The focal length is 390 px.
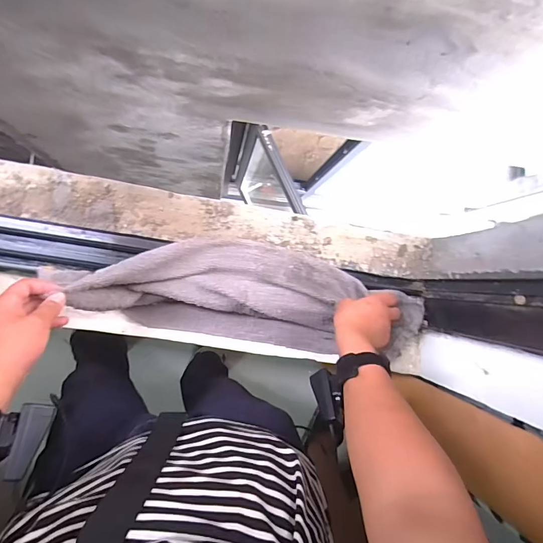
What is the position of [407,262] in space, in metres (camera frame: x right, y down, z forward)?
(0.247, -0.017, 0.706)

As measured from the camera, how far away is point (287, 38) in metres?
1.025

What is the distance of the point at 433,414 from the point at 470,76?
37.75 inches

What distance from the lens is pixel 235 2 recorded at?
36.63 inches

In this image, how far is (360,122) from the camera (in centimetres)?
143.4

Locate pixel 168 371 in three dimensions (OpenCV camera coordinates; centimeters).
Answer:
(-33.5, 32.7, 126.7)

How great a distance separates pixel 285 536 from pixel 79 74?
1436mm

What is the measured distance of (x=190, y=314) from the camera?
633 millimetres

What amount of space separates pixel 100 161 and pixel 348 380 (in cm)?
212.1

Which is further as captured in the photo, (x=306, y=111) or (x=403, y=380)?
(x=306, y=111)

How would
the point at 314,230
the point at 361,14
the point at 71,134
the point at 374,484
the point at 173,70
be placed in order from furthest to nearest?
the point at 71,134 → the point at 173,70 → the point at 361,14 → the point at 314,230 → the point at 374,484

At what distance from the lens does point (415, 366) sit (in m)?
0.692

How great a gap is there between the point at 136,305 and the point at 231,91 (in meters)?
0.983

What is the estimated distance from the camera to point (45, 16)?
102.6 cm

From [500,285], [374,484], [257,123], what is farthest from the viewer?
[257,123]

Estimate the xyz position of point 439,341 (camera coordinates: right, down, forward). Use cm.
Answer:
(27.7, 11.4, 63.7)

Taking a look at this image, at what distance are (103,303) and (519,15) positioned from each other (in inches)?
41.10

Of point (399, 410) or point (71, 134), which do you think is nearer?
point (399, 410)

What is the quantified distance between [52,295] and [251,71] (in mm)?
1000

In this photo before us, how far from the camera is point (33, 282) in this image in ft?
1.439

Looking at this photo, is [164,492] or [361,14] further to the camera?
[361,14]

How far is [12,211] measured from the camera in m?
0.603

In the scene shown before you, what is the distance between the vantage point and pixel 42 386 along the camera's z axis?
3.578 feet
